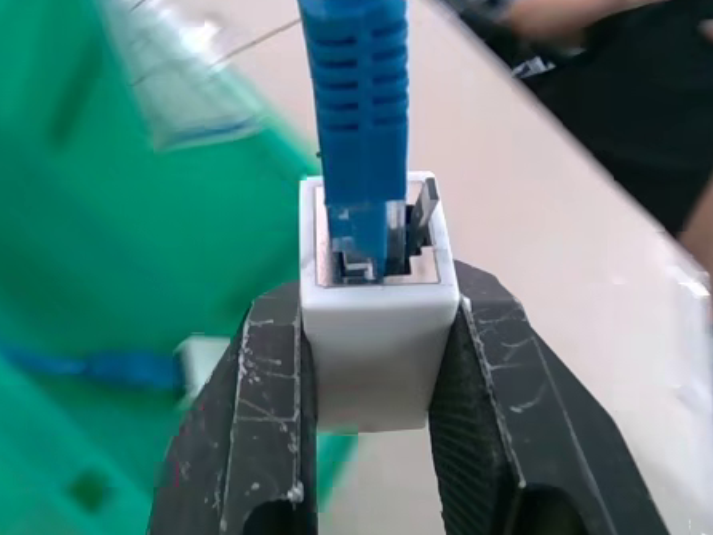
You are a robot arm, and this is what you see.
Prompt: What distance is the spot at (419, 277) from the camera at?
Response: roughly 3.0 in

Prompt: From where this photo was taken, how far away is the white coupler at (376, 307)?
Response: roughly 3.0 in

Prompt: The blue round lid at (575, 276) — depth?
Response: I can't answer that: there isn't a blue round lid in the photo.

